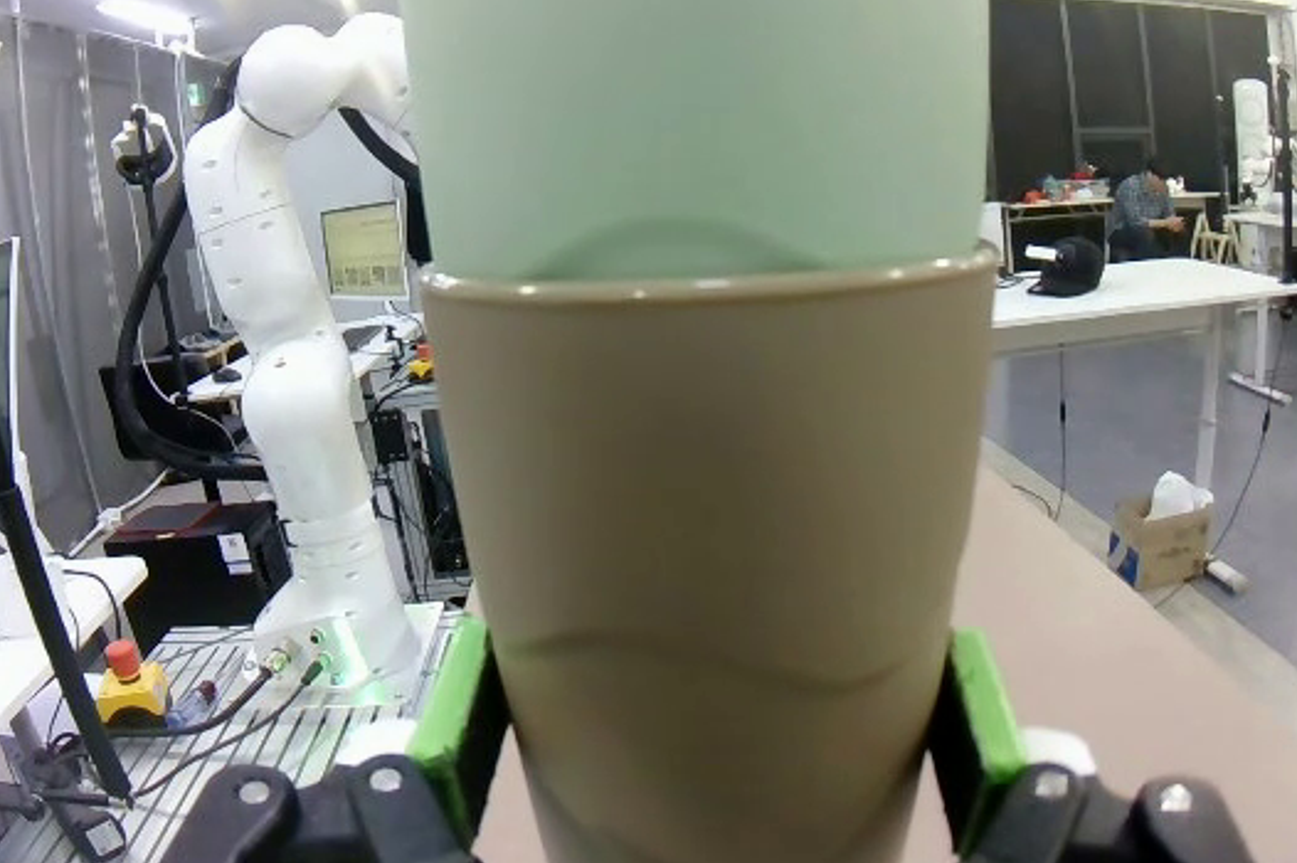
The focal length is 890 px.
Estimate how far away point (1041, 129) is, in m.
6.146
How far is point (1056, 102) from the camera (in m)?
6.064
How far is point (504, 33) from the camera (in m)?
0.086
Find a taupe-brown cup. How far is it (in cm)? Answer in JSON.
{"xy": [713, 474], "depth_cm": 9.2}
